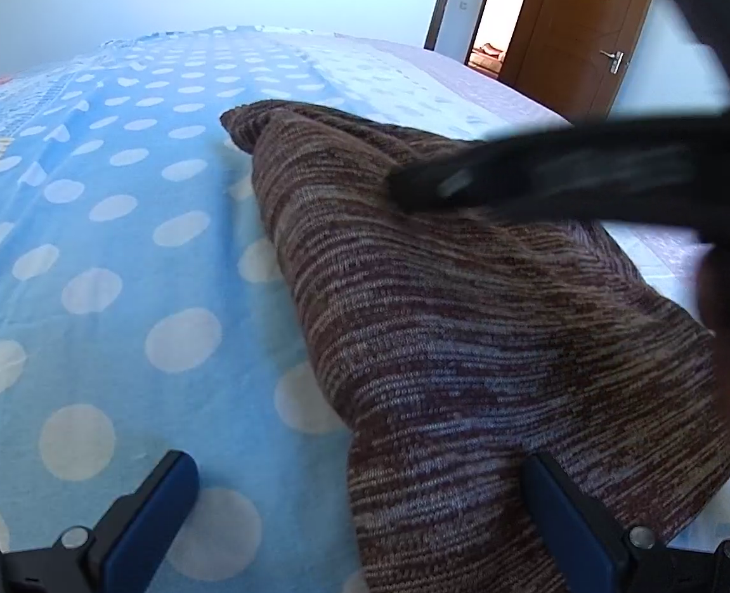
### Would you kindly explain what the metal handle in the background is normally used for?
It is used to open and close the door.

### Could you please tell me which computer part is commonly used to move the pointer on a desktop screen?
The mouse.

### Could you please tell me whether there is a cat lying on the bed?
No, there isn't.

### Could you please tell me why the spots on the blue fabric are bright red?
They're actually white or pale, not red.

### Length of the straight line joining point column 429, row 73 and the blue polka-dot bed sheet at pixel column 69, row 267, in inches? Round it.
27 in

### Tell me if point column 429, row 73 is nearer to the camera than 50 in. True or false?
true

### Give the depth of point column 627, row 236 relative to the camera. Report lengths in inches. Round it.
12 in

